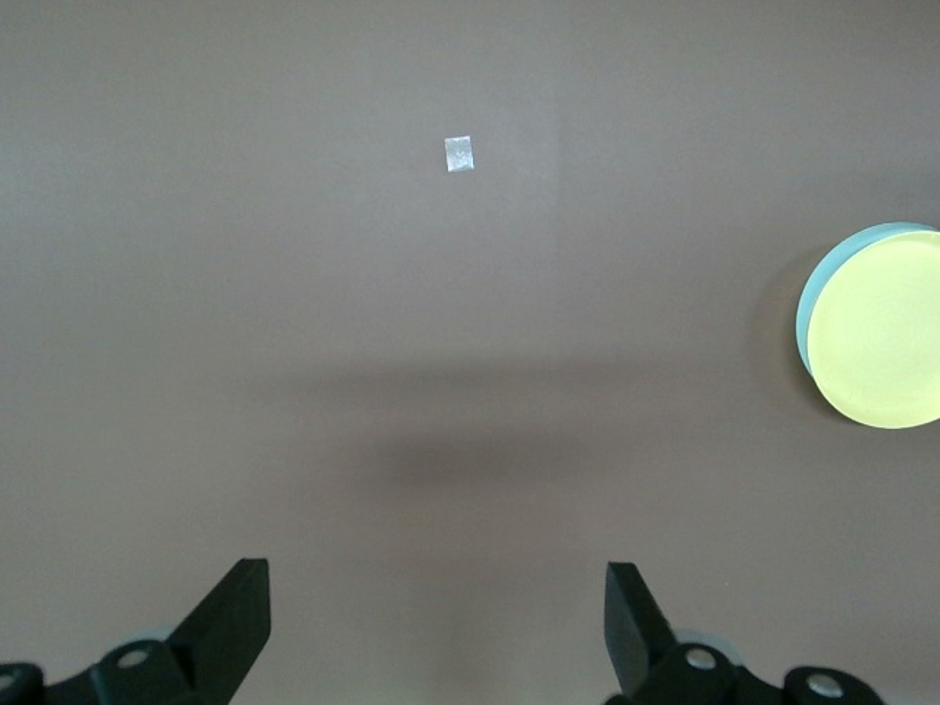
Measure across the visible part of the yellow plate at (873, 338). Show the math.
Physical span: about 17.6 cm
Edge pixels: (873, 244), (873, 425)
Span in pixels = 425 - 244 = 181 px
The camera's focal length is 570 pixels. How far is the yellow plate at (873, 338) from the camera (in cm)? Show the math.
Depth = focal length * physical span / span in pixels = 570 * 17.6 / 181 = 55.4 cm
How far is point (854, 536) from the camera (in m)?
0.59
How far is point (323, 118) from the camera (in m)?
0.52
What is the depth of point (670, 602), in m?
0.61
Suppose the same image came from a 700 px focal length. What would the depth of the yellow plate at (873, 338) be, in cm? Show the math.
Depth = focal length * physical span / span in pixels = 700 * 17.6 / 181 = 68.1 cm
